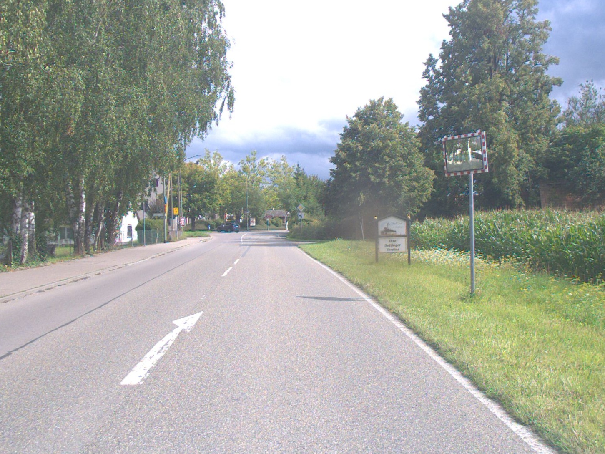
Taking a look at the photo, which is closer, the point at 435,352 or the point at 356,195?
the point at 435,352

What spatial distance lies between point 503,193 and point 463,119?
7662 millimetres

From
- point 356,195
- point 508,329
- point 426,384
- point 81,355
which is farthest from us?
point 356,195

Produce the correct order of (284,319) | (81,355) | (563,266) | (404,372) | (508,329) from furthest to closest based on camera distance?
(563,266)
(284,319)
(508,329)
(81,355)
(404,372)

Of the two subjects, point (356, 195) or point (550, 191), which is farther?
point (550, 191)

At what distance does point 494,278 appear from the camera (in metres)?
16.0

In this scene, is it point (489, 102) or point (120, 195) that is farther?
point (489, 102)

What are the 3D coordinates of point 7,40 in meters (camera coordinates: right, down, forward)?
(-4.91, -2.96, 11.15)

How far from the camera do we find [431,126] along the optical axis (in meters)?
59.0

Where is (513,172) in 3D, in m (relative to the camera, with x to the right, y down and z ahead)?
(16.57, -4.05, 52.71)

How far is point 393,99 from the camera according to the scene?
167 feet

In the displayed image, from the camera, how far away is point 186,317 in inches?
407

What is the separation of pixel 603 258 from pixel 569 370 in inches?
484

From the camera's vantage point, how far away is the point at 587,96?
6408 cm

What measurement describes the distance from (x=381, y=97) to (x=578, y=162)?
21.9m

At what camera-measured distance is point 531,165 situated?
5830 cm

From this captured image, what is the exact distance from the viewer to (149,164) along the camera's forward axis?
30.8 metres

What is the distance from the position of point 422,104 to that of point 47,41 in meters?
50.7

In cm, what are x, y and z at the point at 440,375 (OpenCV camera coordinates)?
(135, 138, 660)

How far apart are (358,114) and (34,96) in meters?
35.6

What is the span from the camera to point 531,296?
44.7ft

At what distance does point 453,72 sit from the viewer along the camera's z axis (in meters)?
61.2

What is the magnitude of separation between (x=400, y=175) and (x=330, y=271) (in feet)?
94.7
